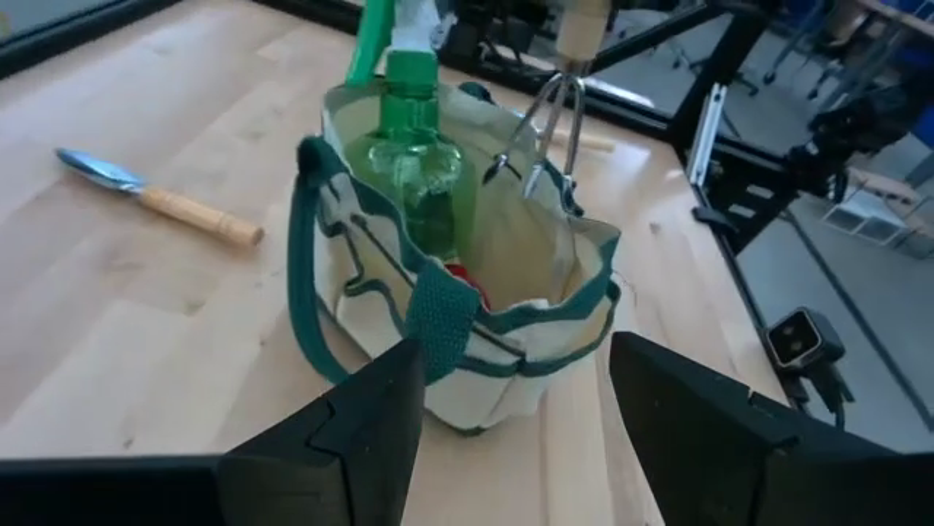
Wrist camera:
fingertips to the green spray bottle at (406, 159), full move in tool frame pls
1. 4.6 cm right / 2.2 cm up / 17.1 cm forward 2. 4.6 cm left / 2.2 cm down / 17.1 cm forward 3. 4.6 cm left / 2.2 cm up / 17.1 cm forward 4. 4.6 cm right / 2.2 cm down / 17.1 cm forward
3. 4.6 cm left / 2.2 cm up / 17.1 cm forward
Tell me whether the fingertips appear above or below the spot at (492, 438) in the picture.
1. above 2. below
1. above
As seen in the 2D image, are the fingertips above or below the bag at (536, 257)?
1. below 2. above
1. below
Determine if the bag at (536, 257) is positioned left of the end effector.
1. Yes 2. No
2. No
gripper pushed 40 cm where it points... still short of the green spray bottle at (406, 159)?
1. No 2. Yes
1. No
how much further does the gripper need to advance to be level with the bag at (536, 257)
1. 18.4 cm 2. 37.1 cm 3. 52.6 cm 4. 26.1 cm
1. 18.4 cm
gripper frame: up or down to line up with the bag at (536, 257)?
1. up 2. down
2. down
